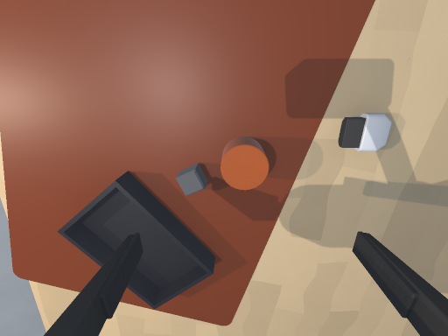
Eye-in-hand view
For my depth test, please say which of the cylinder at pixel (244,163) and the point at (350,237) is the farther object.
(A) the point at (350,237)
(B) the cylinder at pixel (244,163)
(A)
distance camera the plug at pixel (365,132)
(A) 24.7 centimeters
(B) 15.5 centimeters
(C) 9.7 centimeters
(B)
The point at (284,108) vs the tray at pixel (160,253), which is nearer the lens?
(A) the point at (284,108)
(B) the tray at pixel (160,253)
(A)
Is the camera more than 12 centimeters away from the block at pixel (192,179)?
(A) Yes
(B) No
(A)
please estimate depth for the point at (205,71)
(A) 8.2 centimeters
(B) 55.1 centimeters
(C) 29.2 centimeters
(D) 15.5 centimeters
(D)
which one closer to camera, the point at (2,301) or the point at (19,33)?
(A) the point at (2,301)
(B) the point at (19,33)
(B)
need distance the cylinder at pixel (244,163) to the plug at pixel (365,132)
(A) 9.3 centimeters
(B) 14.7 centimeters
(A)
